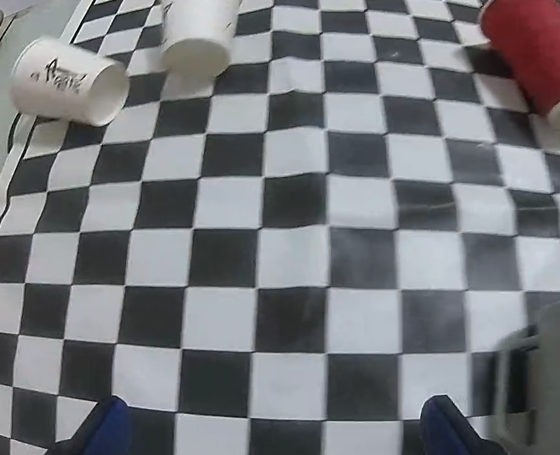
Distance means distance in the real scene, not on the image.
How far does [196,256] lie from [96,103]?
0.148m

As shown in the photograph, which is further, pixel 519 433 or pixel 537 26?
pixel 537 26

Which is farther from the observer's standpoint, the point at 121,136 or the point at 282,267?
the point at 121,136

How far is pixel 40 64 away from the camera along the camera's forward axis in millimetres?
257

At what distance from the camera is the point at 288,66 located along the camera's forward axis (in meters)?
0.308

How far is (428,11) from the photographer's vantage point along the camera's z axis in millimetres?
336

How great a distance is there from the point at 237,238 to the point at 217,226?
0.016 meters

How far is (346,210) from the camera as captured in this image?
0.824 feet

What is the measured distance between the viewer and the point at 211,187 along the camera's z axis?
0.870ft

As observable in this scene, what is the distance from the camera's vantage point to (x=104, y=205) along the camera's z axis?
267 mm

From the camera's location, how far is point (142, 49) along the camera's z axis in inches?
13.26

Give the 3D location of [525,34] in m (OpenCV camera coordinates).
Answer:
(0.189, -0.159, 0.245)

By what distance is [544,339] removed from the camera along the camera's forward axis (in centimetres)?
17.7

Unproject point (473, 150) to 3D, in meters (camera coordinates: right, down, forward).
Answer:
(0.140, -0.060, 0.266)

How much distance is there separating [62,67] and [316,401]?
0.962 feet

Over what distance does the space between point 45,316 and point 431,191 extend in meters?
0.274

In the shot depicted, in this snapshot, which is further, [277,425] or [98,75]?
[98,75]
